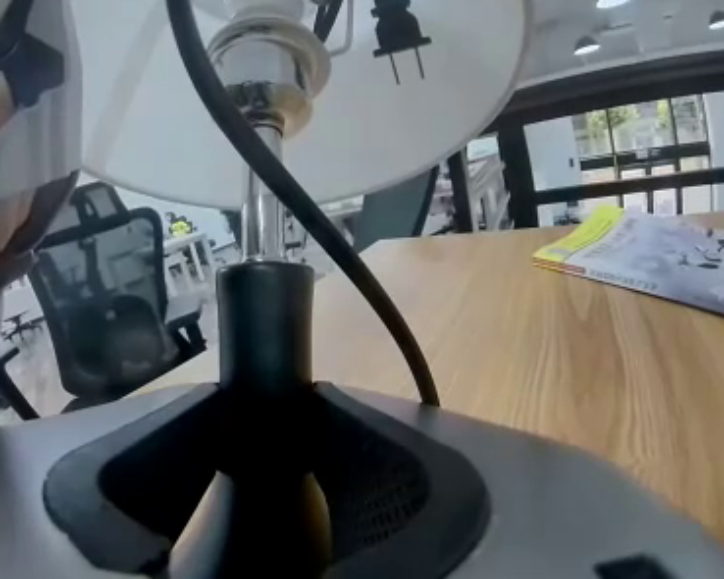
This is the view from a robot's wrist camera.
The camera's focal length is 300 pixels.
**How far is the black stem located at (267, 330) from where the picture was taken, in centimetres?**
~9.4 centimetres

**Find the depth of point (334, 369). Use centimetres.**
~28.4 centimetres

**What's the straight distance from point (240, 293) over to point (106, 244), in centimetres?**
~101.8 centimetres

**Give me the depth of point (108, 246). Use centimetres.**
~73.3 centimetres

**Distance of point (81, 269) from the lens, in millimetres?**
~683 millimetres

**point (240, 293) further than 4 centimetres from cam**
Yep

